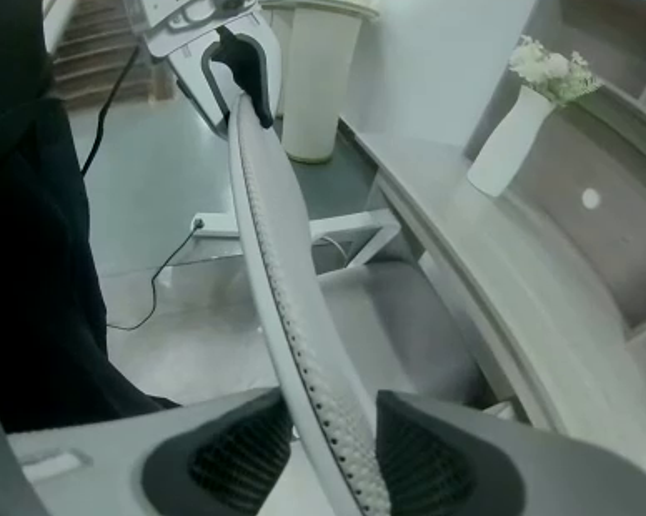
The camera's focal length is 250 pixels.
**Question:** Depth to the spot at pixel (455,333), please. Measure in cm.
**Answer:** about 73.6cm

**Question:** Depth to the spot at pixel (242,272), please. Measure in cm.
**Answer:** about 90.6cm

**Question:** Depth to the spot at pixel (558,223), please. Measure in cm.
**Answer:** about 51.5cm

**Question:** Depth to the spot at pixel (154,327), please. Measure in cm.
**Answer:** about 89.5cm

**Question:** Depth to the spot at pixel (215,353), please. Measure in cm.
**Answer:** about 88.1cm

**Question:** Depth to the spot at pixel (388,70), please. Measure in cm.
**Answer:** about 107.6cm

